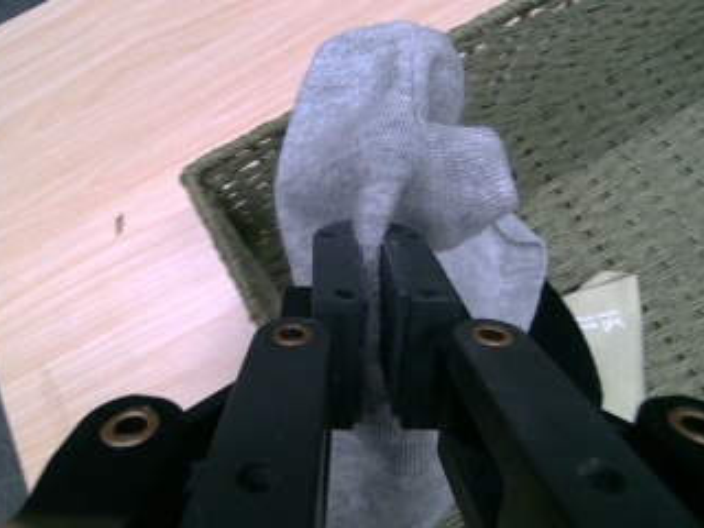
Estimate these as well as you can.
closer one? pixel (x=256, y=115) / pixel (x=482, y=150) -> pixel (x=482, y=150)
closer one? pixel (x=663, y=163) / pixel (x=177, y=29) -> pixel (x=663, y=163)
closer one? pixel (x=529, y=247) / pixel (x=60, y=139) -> pixel (x=529, y=247)
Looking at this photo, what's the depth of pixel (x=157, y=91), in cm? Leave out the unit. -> 34.7
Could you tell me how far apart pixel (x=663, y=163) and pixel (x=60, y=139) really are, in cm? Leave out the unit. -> 41.0
